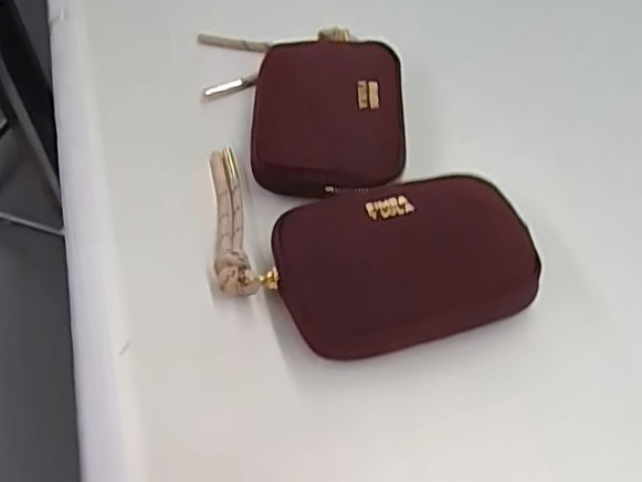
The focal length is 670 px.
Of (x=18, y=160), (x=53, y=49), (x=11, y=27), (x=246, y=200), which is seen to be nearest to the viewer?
(x=246, y=200)

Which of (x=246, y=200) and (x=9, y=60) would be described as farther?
(x=9, y=60)

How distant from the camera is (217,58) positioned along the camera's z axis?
1.412 ft

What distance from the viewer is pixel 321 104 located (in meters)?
0.35

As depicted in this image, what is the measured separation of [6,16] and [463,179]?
861mm

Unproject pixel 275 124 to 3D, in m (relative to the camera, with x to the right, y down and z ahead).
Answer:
(-0.024, -0.062, 0.358)

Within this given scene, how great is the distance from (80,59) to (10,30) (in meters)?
0.62

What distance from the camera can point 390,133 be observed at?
1.162ft

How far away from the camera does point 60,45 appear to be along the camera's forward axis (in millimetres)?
463

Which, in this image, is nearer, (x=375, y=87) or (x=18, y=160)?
(x=375, y=87)

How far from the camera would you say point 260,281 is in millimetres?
301

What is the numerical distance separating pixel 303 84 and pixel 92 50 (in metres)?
0.18

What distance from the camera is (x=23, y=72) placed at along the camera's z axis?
1056mm

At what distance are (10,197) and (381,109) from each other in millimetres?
1274

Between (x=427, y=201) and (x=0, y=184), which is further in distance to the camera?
(x=0, y=184)

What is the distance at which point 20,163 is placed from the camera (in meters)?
1.36

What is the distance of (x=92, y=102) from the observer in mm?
492

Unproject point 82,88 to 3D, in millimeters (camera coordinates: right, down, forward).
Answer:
(-172, -110, 485)

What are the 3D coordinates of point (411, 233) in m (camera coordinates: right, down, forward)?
(0.042, -0.003, 0.310)

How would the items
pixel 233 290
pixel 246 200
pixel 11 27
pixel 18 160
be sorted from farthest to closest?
pixel 18 160 > pixel 11 27 > pixel 246 200 > pixel 233 290

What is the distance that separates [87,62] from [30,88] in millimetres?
700

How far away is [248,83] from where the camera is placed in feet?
1.32

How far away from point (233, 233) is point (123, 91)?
20.8 centimetres
